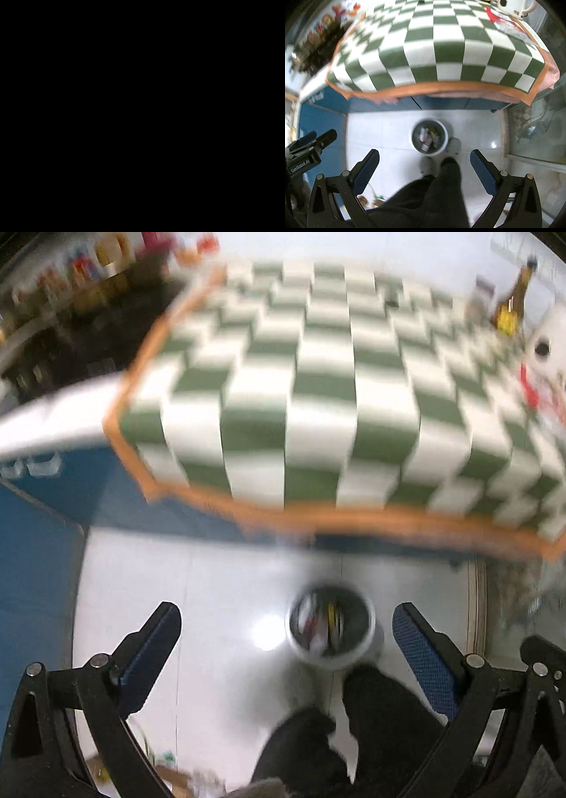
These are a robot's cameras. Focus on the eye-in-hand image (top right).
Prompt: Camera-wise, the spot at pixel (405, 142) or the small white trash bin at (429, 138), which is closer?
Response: the small white trash bin at (429, 138)

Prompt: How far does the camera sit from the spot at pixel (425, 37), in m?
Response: 0.235 m

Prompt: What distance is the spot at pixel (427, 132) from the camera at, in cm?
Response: 84.0 cm

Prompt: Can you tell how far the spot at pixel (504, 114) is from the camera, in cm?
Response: 87.5 cm

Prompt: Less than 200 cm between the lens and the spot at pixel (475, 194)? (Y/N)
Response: Y

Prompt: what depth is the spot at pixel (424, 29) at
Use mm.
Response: 245 mm

